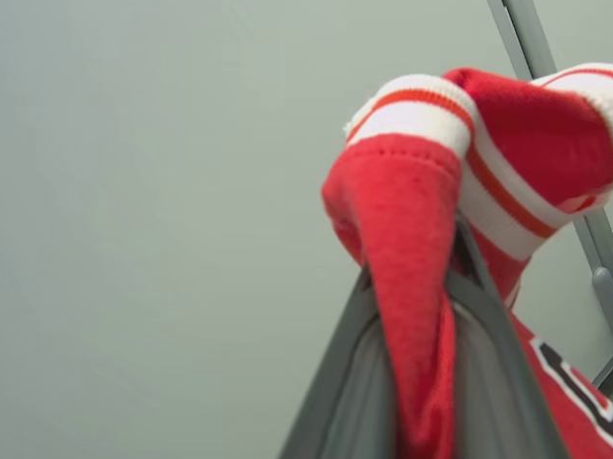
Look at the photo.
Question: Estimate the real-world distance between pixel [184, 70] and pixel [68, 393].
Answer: about 320 mm

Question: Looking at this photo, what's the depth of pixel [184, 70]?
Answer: about 496 mm

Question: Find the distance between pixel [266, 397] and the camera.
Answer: about 547 mm

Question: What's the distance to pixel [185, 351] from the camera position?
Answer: about 516 mm

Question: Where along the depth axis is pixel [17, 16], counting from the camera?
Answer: about 446 mm

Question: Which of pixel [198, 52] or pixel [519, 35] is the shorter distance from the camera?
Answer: pixel [198, 52]

